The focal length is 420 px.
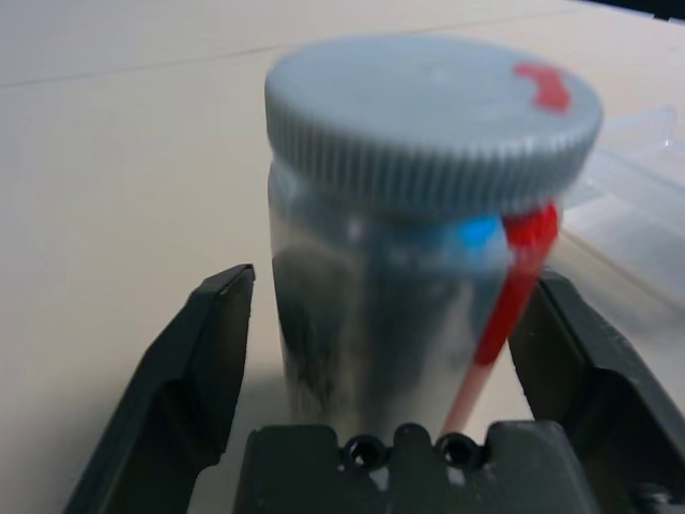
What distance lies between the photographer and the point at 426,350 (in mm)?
76

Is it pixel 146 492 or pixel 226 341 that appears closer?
pixel 146 492

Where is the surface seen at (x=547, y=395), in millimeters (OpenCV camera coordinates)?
(43, 29, 89)

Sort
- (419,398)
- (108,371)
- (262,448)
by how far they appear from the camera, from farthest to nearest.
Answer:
(108,371) > (419,398) > (262,448)

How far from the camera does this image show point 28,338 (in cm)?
15.6

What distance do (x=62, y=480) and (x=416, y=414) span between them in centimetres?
10.8

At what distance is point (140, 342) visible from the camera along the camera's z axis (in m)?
0.16

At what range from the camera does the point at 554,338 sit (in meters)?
0.09

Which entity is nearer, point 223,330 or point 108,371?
point 223,330

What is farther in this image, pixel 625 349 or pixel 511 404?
pixel 511 404

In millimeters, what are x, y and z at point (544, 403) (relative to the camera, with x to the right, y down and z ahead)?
(43, 31, 90)

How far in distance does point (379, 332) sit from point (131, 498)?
0.151 feet

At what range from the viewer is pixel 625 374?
0.07 metres

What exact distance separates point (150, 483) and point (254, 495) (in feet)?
0.08

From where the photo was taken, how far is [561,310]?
8.8 cm

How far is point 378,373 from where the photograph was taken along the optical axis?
0.259 ft

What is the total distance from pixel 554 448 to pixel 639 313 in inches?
6.42

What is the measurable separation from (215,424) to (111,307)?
4.35 inches

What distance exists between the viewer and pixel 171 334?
0.09 metres

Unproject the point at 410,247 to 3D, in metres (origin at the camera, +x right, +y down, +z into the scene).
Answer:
(0.010, -0.002, 0.065)

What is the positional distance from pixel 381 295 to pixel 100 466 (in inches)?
1.96

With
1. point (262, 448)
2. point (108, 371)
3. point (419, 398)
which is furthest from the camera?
point (108, 371)

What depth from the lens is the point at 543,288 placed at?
0.10 m
